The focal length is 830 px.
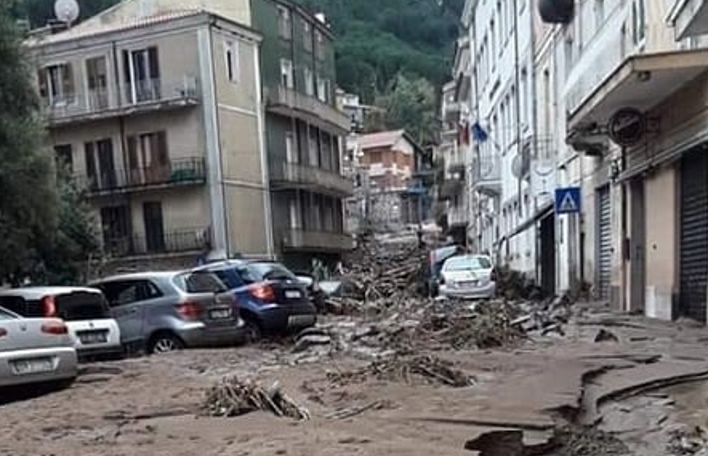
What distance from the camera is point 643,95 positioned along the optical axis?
50.5 feet

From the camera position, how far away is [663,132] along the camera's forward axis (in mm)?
16084

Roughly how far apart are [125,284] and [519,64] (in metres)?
20.3

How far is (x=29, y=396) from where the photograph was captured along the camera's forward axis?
942cm

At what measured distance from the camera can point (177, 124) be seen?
125ft

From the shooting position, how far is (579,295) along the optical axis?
2244 centimetres

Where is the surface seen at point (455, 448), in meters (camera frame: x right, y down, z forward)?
(0.70, 1.52, 5.64)

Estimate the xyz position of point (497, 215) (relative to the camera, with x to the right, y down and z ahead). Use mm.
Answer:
(7162, -626, 41759)

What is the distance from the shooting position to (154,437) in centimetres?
633

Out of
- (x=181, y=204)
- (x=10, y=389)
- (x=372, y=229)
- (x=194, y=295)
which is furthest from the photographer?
(x=372, y=229)

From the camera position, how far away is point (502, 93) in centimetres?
3566

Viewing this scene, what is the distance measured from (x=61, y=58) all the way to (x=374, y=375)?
33997 millimetres

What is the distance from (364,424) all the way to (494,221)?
37336 millimetres

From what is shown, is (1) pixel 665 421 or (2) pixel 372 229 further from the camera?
(2) pixel 372 229

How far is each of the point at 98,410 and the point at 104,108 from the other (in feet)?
107

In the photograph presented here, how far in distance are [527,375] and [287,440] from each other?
14.6 feet

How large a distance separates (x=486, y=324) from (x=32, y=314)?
733 cm

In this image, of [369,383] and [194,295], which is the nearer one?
[369,383]

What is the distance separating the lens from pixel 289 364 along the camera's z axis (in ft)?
39.7

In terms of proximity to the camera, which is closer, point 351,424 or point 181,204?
point 351,424

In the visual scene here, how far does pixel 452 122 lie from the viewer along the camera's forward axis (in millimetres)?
65956

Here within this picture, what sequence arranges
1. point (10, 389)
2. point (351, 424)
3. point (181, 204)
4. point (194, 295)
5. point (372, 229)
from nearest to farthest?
point (351, 424)
point (10, 389)
point (194, 295)
point (181, 204)
point (372, 229)

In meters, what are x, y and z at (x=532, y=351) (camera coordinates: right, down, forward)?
(2.61, 1.81, 12.16)
